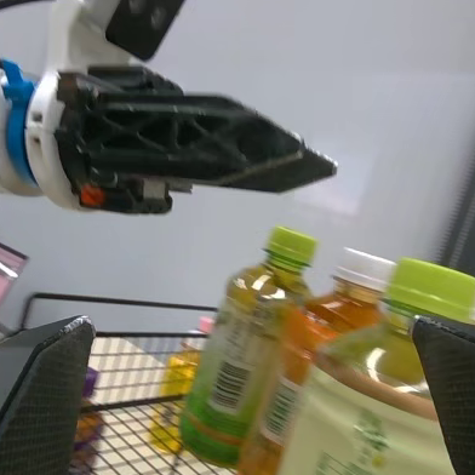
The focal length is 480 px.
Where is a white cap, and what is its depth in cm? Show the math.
Position in the image: (364, 269)
Edges: (360, 285), (370, 254)
Size in pixels = sqrt((370 - 360)**2 + (285 - 254)**2) = 33 px
Real size ~ 1.6 cm
Distance = focal length * real size / size in pixels = 480 * 1.6 / 33 = 23.3 cm
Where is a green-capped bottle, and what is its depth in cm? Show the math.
Position in the image: (239, 360)
Edges: (197, 455), (292, 231)
Size in pixels = sqrt((292 - 197)**2 + (455 - 231)**2) = 243 px
Real size ~ 15.2 cm
Distance = focal length * real size / size in pixels = 480 * 15.2 / 243 = 30.0 cm
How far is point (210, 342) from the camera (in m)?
0.296
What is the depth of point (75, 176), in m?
0.196
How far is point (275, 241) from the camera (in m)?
0.287
